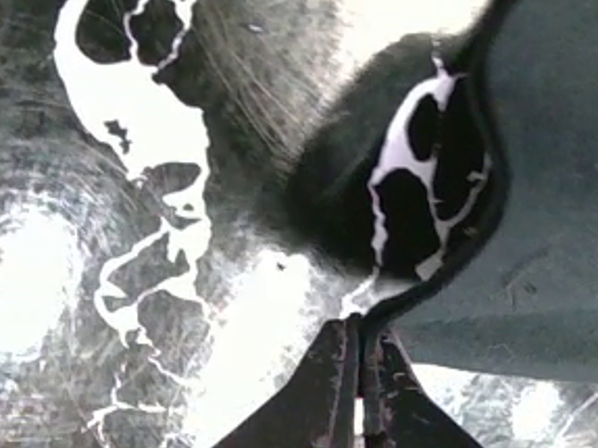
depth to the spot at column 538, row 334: 19.3 cm
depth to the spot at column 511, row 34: 13.1 cm
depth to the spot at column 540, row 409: 22.1 cm
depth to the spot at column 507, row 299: 17.8 cm
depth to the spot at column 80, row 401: 16.1 cm
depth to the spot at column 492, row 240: 16.2 cm
